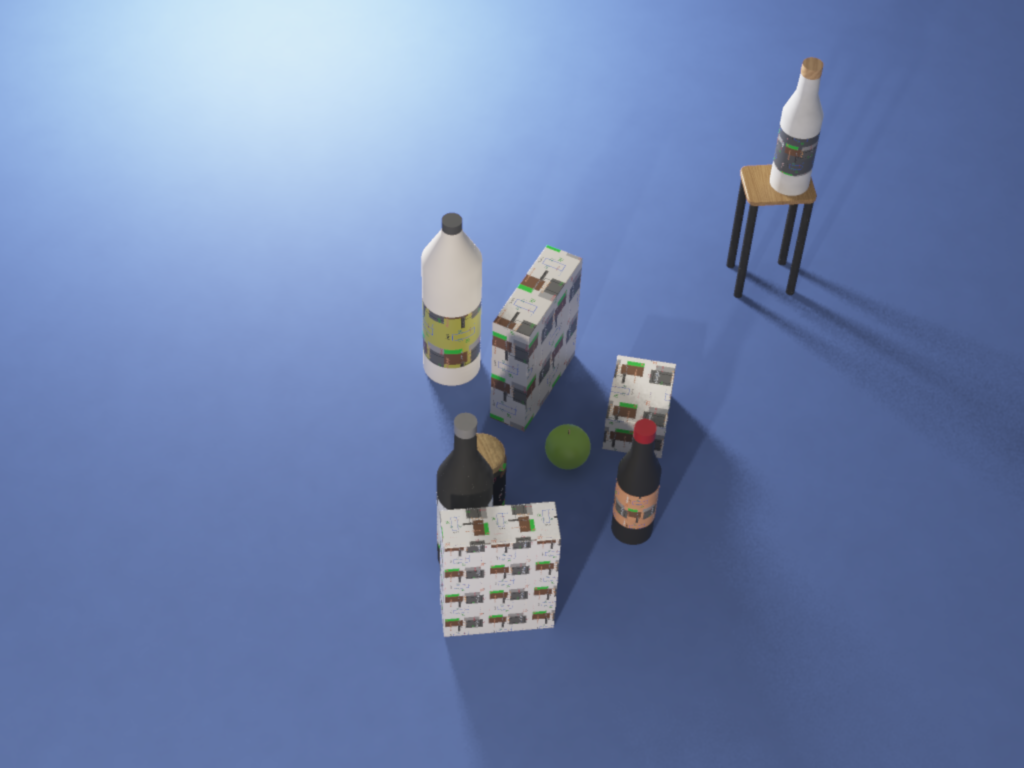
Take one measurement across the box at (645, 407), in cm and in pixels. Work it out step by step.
True size ≈ 8.8 cm
Opposite edges: (609, 401), (668, 411)
Size in the image = √((668 - 609)² + (411 - 401)²) = 60 px
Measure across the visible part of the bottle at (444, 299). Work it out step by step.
True size ≈ 8.6 cm
Opposite edges: (422, 299), (481, 299)
Size in the image = 481 - 422 = 59 px
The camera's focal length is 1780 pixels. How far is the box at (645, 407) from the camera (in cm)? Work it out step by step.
Distance from the camera = focal length · true size / size in the image = 1780 · 8.8 / 60 = 261.1 cm
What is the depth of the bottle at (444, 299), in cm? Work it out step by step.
Distance from the camera = focal length · true size / size in the image = 1780 · 8.6 / 59 = 259.5 cm
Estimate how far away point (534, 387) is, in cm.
262.7
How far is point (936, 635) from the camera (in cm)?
245.7
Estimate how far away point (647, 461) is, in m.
2.416
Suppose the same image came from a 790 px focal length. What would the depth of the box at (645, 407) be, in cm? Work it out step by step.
Distance from the camera = focal length · true size / size in the image = 790 · 8.8 / 60 = 115.9 cm
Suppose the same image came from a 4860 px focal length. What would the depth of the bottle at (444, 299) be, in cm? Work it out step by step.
Distance from the camera = focal length · true size / size in the image = 4860 · 8.6 / 59 = 708.4 cm
